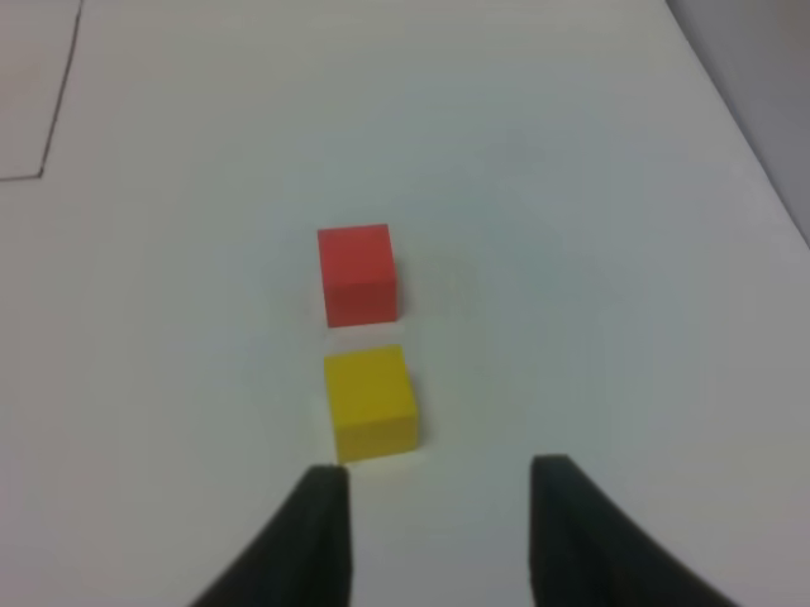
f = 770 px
How much do the fingers need to go left or right to get in line with the red cube near (360, 273) (millimetres)?
19 millimetres left

The yellow cube near (370, 402), left of the hand or right of it?
1: right 2: left
2

What forward advance puts the fingertips level with the yellow cube near (370, 402)?
1: 223 millimetres 2: 480 millimetres
1

How far does the hand have to reach forward to get level with the red cube near (360, 273)?
1: 292 millimetres 2: 553 millimetres
1

